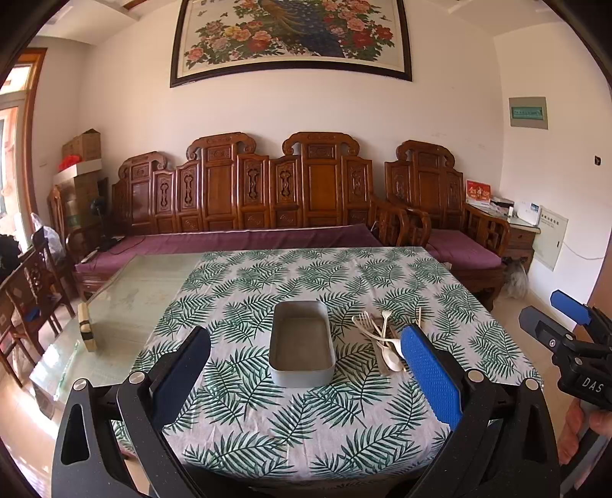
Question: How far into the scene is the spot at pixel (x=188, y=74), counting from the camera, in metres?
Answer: Roughly 1.173 metres

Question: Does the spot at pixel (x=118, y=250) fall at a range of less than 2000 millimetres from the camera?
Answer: Yes

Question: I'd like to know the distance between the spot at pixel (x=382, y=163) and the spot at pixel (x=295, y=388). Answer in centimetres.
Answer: Roughly 158.8 centimetres

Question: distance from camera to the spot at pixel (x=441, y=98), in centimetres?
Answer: Roughly 130.0 centimetres

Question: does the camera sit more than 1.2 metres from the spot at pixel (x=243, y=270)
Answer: No

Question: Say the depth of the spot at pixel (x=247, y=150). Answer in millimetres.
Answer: Roughly 1454 millimetres

